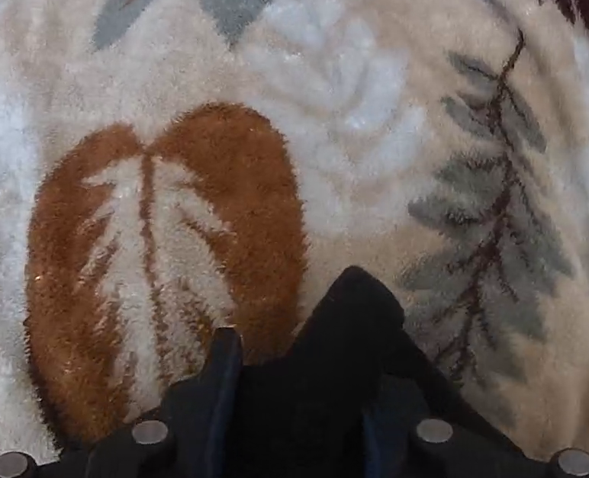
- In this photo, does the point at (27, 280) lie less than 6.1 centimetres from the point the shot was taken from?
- no
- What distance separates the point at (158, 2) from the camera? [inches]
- Looks like 7.7 inches.
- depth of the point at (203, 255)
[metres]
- Roughly 0.156 metres from the viewpoint.
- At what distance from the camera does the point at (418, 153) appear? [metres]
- About 0.164 metres from the camera.
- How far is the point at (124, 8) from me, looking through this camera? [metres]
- Looks like 0.194 metres.
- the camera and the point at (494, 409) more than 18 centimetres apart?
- no
